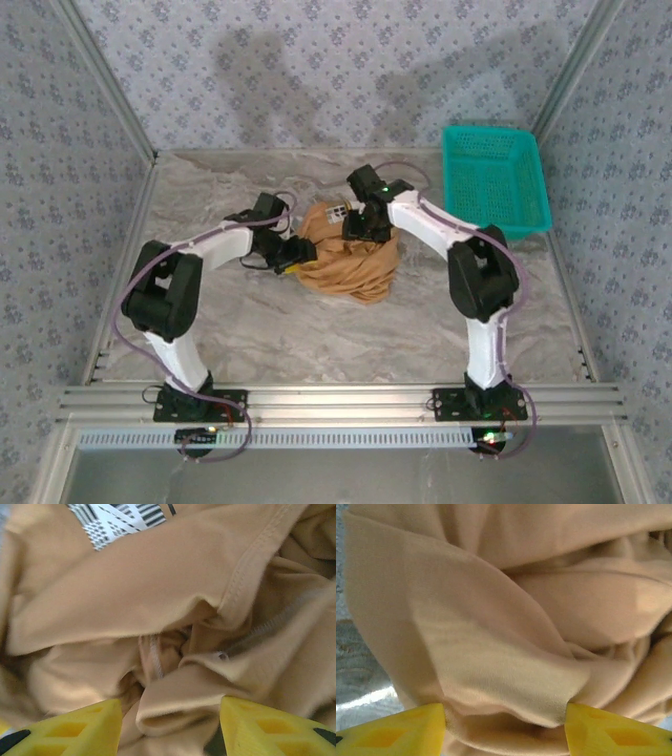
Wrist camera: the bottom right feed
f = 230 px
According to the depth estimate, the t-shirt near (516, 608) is 8.2 cm from the camera.
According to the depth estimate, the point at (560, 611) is 9.6 cm from the camera.
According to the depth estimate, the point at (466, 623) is 7.4 cm from the camera.
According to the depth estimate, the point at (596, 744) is 6.4 cm from the camera.
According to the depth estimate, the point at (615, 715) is 7.7 cm from the camera.
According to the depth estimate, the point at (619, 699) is 12.3 cm from the camera.
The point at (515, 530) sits 8.2 cm from the camera.
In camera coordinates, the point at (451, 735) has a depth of 9.8 cm.
